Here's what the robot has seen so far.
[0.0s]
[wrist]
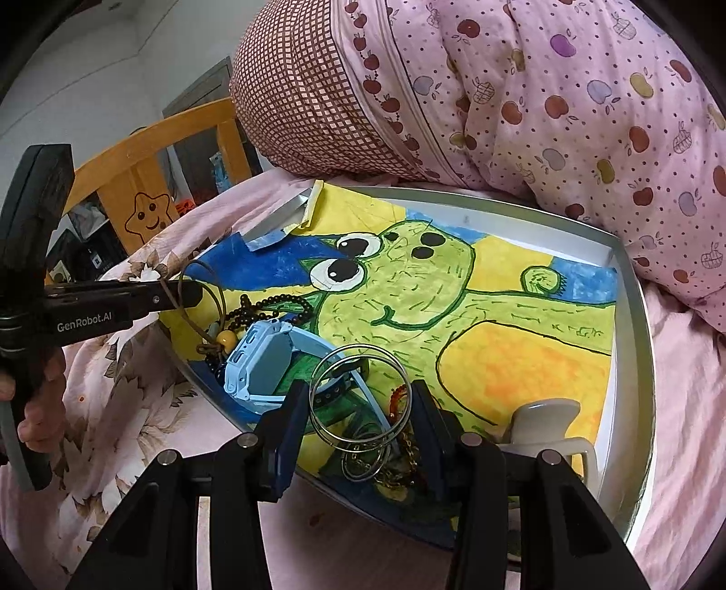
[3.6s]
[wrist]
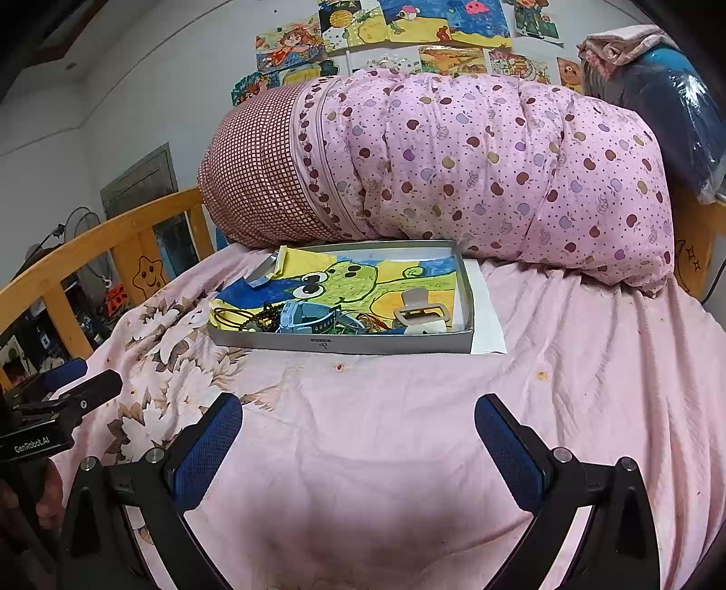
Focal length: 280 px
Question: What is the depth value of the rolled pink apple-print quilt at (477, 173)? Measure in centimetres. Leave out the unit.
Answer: 35.0

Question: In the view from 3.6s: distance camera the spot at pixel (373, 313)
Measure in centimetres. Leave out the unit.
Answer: 37.3

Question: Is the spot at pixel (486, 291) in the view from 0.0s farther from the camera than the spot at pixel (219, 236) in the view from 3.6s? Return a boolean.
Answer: false

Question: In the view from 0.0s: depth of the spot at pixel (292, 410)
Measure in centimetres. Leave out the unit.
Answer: 9.4

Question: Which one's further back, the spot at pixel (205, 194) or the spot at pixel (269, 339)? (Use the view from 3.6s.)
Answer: spot at pixel (205, 194)

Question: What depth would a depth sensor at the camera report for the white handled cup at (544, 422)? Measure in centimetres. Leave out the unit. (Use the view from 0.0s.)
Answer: 8.6

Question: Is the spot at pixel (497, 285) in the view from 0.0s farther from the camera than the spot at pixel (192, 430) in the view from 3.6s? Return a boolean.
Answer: true

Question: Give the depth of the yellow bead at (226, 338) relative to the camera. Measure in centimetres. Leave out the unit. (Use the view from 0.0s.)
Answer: 19.7

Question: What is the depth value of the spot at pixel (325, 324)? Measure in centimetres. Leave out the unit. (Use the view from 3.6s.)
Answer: 33.9

